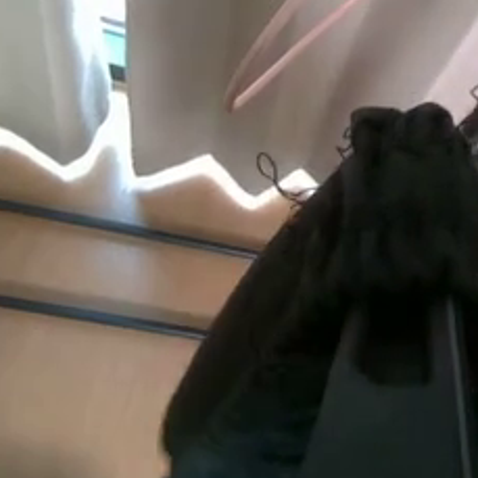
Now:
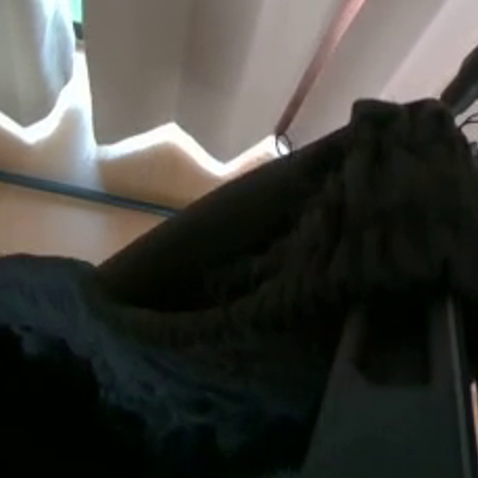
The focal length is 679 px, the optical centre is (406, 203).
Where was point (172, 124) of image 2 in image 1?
[206, 156]
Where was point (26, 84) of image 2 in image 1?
[65, 124]
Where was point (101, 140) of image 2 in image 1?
[139, 173]
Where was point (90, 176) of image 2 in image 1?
[128, 210]
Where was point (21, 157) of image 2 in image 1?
[61, 195]
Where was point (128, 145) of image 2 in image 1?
[165, 177]
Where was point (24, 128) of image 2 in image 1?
[62, 167]
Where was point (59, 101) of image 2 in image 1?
[95, 140]
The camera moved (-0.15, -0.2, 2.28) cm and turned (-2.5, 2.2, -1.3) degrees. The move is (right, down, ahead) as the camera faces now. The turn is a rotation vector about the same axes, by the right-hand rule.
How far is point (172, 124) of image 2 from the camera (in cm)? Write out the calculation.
Same point in image 1: (206, 156)
Lens distortion: small
Without the rotation = (206, 156) rotated by (2.5, -2.2, 1.3) degrees = (178, 120)
Parallax in x = 178 - 172 = 6 px, too small to triangulate
Estimated depth ≈ 125.1 cm
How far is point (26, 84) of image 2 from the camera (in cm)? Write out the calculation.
Same point in image 1: (65, 124)
Lens distortion: too large to triangulate
Estimated depth ≈ 103.7 cm
